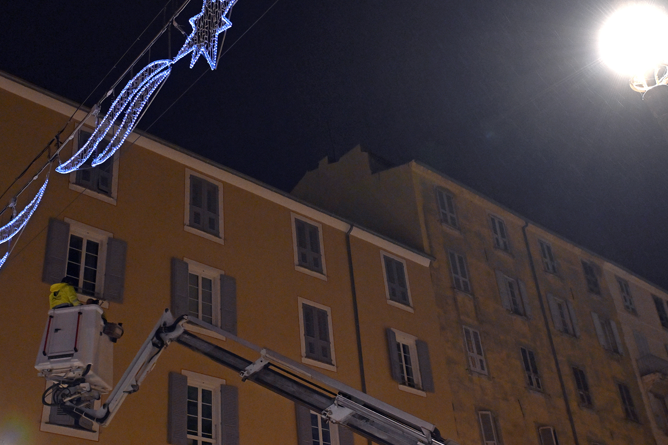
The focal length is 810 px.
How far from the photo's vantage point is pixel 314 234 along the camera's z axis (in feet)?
79.5

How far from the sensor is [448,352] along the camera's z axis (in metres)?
25.9

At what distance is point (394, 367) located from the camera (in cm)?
2375

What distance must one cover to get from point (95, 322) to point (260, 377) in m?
2.52

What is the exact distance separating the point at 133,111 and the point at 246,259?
37.1 feet

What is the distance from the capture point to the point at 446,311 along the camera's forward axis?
26.9 m

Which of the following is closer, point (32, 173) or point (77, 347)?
point (77, 347)

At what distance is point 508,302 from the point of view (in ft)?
97.7

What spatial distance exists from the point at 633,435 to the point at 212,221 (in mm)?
19879

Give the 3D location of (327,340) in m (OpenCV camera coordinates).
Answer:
(-0.18, 3.29, 22.42)

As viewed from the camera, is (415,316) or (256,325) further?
(415,316)

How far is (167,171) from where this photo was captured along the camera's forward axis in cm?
2097

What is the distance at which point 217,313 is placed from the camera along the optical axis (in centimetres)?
2000

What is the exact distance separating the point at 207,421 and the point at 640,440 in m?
20.4

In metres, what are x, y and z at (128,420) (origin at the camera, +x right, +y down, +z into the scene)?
(-4.33, 4.18, 16.83)

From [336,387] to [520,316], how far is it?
19846 millimetres

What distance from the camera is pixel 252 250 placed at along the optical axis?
21.8 m

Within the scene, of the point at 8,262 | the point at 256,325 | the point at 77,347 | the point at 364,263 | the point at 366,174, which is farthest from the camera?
the point at 366,174

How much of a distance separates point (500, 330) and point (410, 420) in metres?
18.0

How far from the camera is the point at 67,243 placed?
17703 millimetres

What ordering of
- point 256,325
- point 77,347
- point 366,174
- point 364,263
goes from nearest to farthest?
point 77,347 → point 256,325 → point 364,263 → point 366,174

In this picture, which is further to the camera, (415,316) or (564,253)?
(564,253)

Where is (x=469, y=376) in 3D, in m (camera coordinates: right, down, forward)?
(4.36, 4.95, 26.02)
